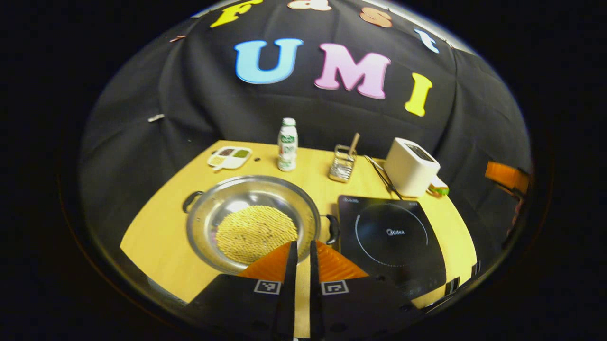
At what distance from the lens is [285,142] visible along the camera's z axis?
0.478m

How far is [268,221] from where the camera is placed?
1.124 ft

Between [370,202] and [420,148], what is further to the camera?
[420,148]

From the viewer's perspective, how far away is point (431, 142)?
2.164 feet

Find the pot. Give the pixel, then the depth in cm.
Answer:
(251,222), 32.7 cm

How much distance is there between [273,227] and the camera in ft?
1.074

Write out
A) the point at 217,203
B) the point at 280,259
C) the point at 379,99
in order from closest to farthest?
the point at 280,259
the point at 217,203
the point at 379,99

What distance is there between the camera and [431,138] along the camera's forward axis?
0.646 m

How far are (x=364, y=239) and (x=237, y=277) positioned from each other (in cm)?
26.7

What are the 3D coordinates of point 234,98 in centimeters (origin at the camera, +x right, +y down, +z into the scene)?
(-34.6, -42.0, 60.5)

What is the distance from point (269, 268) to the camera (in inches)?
3.32

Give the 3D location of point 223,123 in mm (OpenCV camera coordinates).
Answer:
(-422, -296, 675)

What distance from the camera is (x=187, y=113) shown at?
598 millimetres

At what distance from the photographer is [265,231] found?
31.4cm

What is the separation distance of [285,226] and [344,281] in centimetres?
28.5

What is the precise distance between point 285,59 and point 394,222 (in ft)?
2.596

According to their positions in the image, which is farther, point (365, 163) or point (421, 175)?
point (365, 163)

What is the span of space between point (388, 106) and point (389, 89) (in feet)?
0.341
